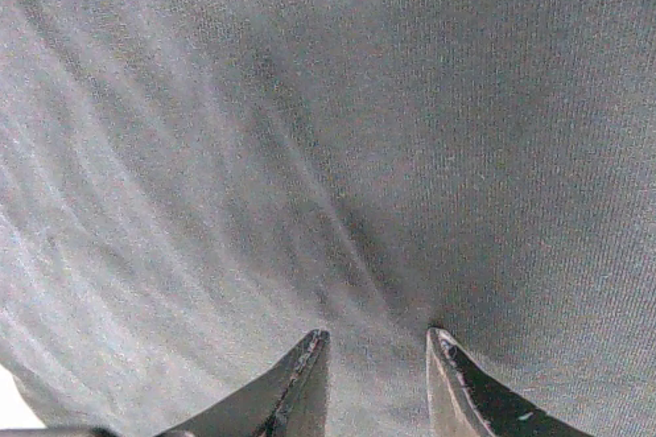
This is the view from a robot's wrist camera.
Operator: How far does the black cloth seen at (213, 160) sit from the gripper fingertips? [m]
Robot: 0.067m.
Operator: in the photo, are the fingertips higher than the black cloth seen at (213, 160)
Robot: No.
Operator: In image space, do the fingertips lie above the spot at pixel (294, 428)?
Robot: Yes.
